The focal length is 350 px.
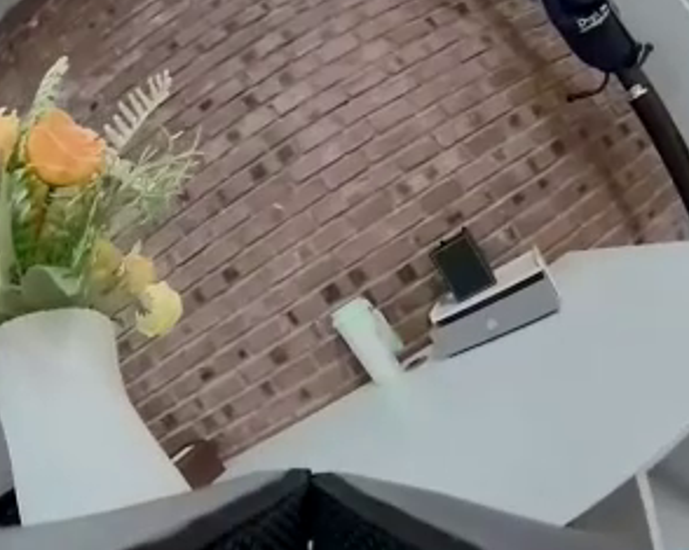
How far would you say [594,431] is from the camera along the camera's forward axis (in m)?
0.314

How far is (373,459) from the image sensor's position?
1.690 feet

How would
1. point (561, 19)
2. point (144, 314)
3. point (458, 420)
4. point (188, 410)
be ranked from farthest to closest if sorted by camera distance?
point (188, 410) → point (561, 19) → point (458, 420) → point (144, 314)

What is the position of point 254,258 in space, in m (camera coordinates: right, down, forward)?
(-0.229, -0.044, 0.885)

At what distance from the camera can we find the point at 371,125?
0.900 metres

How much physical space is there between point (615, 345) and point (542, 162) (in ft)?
2.164

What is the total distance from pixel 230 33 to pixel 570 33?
0.873 meters

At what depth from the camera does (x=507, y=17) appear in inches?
36.42

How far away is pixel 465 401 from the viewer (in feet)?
1.736

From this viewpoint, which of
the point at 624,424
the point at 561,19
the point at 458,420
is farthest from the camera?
the point at 561,19

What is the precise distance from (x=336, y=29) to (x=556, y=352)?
3.157 ft

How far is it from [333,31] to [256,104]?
0.307 meters

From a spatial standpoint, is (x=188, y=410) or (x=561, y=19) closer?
(x=561, y=19)

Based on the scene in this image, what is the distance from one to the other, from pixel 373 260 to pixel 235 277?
0.356 meters

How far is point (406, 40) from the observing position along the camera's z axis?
0.910 metres

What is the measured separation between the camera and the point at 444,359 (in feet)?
2.385

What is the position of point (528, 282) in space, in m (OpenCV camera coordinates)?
(0.340, 0.009, 0.628)

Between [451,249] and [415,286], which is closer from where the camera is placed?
[451,249]

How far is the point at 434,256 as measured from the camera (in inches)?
29.38

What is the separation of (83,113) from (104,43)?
253 millimetres

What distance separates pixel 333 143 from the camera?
35.31 inches

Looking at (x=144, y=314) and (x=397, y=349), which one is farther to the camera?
(x=397, y=349)

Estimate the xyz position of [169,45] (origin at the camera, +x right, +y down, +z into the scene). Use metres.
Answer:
(-0.498, -0.698, 0.888)
